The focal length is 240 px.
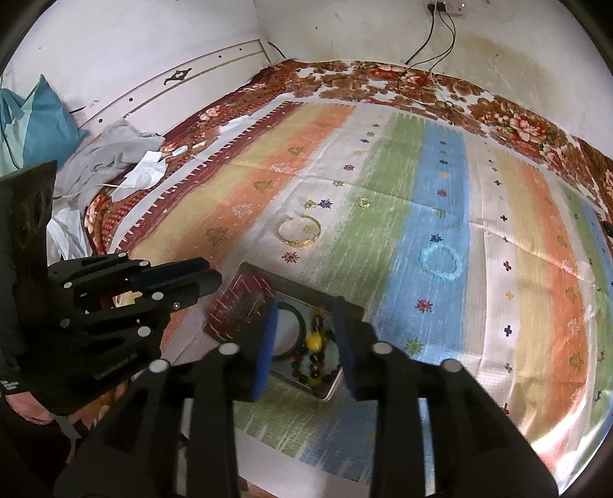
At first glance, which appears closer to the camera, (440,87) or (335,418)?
(335,418)

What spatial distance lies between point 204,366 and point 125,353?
0.043m

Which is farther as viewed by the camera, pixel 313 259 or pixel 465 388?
pixel 313 259

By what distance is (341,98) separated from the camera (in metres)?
0.702

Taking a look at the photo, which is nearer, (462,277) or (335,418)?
(335,418)

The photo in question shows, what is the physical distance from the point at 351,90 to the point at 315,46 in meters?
0.501

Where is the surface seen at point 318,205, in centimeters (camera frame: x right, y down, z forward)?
(2.1, -7.2, 39.3)

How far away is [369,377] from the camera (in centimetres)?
6.9

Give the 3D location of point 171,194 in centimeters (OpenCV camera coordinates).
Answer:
(-30.1, -11.9, 45.4)

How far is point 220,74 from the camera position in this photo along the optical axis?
844 mm

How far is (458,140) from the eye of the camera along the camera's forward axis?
510mm

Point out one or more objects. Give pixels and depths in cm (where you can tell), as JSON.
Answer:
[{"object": "teal pillow", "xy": [35, 126]}, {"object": "red bead bracelet", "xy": [240, 303]}, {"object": "gold bangle", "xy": [299, 232]}, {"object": "light blue bead bracelet", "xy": [441, 261]}, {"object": "green bangle", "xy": [301, 326]}, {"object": "metal box", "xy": [330, 387], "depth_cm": 16.8}]

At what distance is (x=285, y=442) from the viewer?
167 mm

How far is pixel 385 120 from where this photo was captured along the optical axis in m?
0.581

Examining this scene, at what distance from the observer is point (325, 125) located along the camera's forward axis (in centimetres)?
57.9

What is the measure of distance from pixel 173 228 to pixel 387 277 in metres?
0.374

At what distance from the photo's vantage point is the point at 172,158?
1.804ft

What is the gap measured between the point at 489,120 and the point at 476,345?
854 mm
